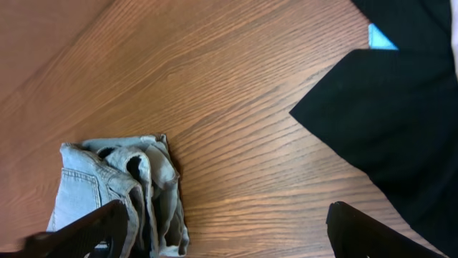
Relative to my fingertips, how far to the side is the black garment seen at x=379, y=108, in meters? Right: 0.147 m.
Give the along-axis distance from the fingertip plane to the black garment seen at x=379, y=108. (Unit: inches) 5.5 in.
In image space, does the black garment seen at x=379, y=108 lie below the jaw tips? No.
